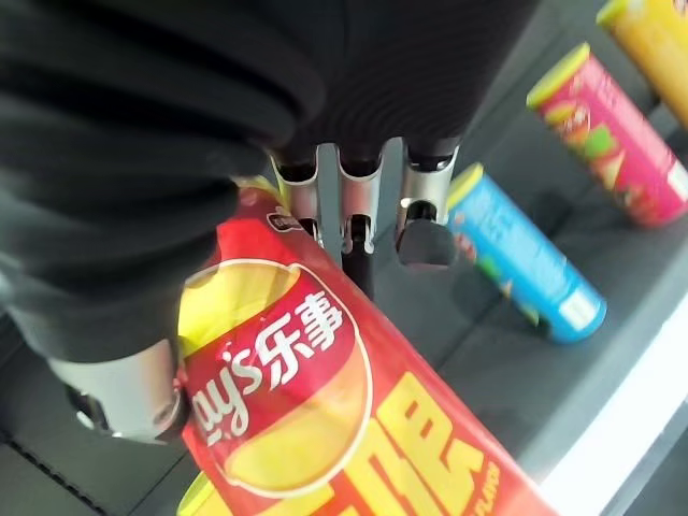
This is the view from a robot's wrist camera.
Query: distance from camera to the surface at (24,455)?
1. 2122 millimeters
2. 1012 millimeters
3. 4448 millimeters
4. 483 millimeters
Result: 4
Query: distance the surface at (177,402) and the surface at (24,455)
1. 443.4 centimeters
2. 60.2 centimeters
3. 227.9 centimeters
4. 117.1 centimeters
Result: 2
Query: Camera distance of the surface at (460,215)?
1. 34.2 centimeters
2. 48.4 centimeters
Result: 1
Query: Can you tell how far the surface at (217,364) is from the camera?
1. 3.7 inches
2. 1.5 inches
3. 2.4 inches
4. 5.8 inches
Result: 1
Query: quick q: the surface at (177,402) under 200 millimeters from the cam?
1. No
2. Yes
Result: 2
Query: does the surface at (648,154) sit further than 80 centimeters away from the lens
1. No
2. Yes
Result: 1
